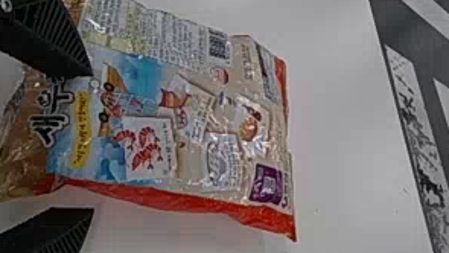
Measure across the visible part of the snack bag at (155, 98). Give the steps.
True span: about 18.7 cm
Endpoints: (23, 82), (286, 114)
Span in pixels = sqrt((286 - 23)^2 + (114 - 82)^2) = 265 px
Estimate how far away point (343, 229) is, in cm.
33.4
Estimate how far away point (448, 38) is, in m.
3.579
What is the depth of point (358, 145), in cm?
40.5
